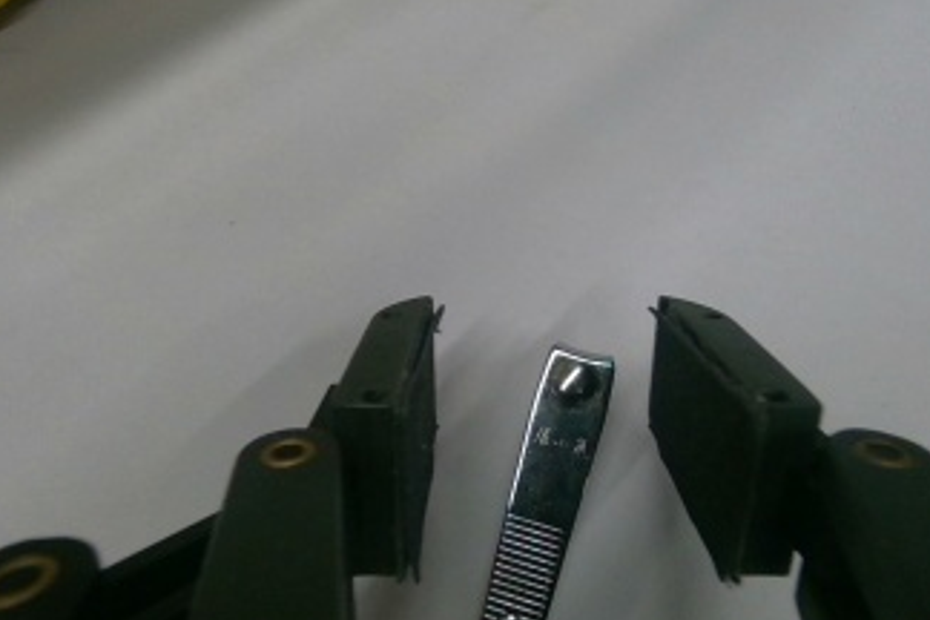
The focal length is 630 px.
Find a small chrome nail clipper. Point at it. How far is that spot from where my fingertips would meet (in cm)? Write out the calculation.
Where the fingertips would meet: pixel (532, 354), depth: about 11.4 cm
Small chrome nail clipper: pixel (552, 500), depth: about 10.3 cm
Ahead = object depth - fingertip depth = 10.3 - 11.4 = -1.1 cm
Right of the fingertips: about 0.2 cm
Down from the fingertips: about 2.4 cm
Straight-line distance = sqrt(ahead^2 + right^2 + down^2) = sqrt((-1.1)^2 + 0.2^2 + 2.4^2) = 2.6 cm
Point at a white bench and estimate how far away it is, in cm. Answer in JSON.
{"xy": [759, 142], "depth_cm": 14.5}
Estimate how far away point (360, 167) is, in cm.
14.0
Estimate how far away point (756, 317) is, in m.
0.13
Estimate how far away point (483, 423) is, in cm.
11.5
